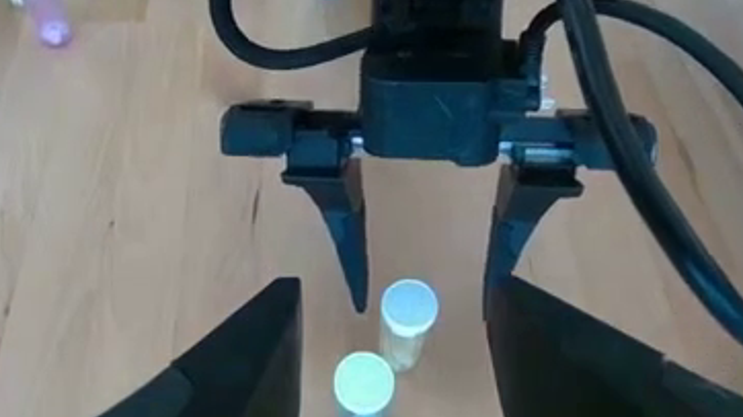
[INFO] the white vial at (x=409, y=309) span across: 2.4 cm.
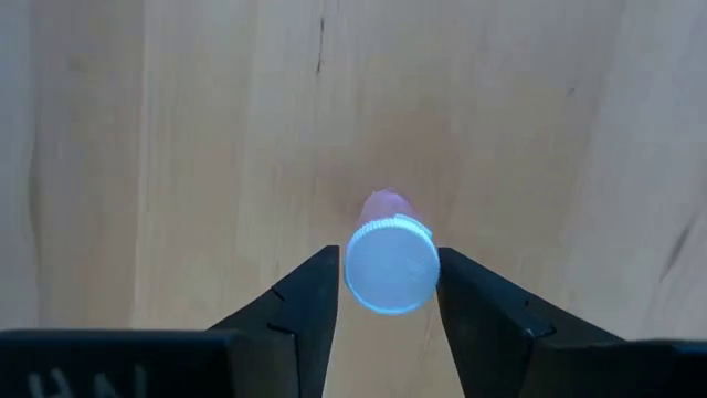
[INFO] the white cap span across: 2.4 cm.
